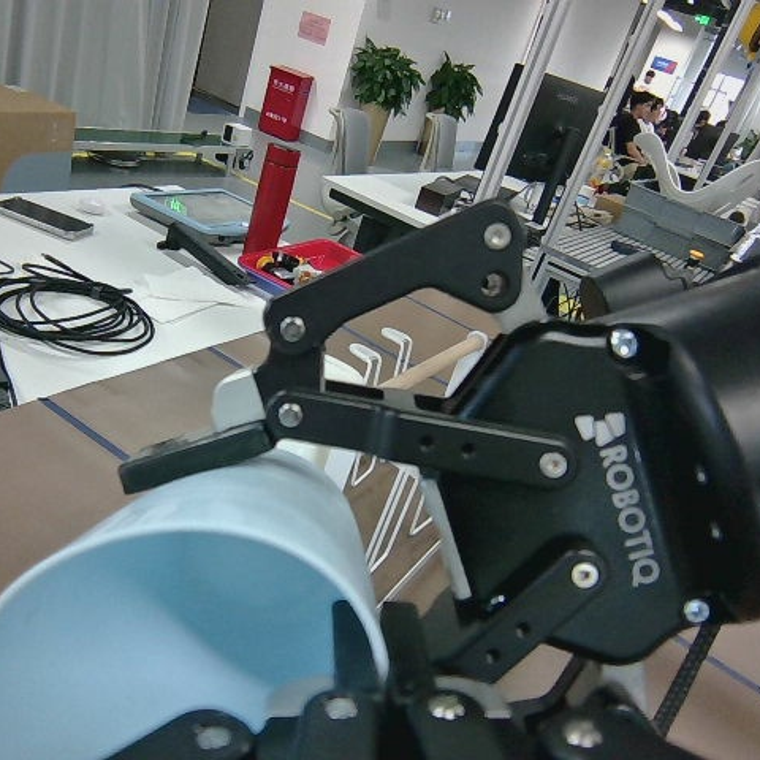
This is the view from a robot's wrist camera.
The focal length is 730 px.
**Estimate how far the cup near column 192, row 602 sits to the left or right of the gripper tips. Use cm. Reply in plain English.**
Just about 5.0 cm left.

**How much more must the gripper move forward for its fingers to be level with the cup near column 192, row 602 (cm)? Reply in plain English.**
About 3.9 cm, forward only.

